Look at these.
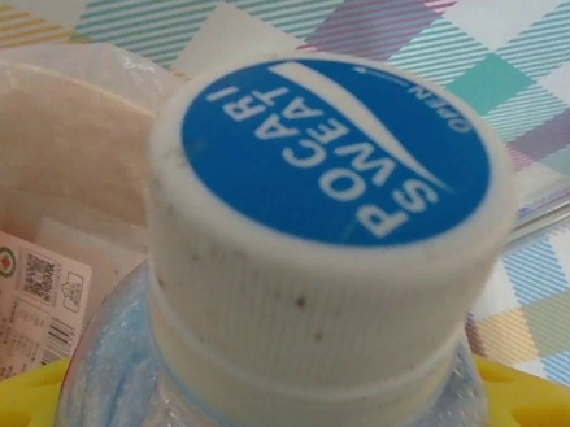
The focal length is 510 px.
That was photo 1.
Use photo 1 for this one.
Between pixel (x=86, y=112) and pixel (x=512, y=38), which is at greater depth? Pixel (x=512, y=38)
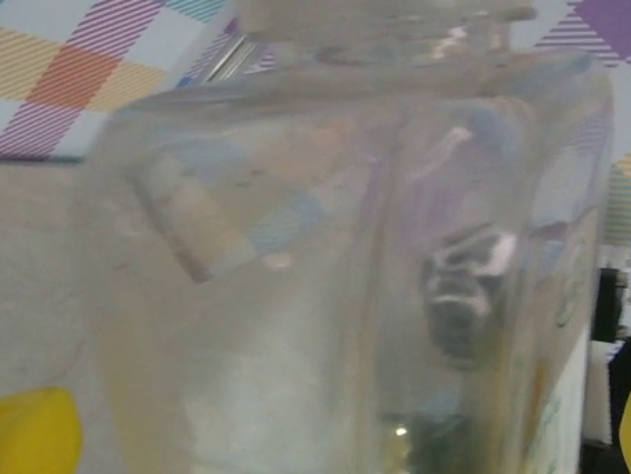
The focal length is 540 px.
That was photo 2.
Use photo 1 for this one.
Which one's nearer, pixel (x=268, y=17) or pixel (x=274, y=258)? Pixel (x=274, y=258)
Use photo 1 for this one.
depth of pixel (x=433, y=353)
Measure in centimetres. 5.6 cm
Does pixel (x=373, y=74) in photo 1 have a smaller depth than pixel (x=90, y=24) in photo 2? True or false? True
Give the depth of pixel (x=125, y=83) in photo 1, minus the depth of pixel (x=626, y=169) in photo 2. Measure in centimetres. -41.0 cm
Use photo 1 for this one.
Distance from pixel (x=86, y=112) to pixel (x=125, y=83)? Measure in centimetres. 2.2 cm
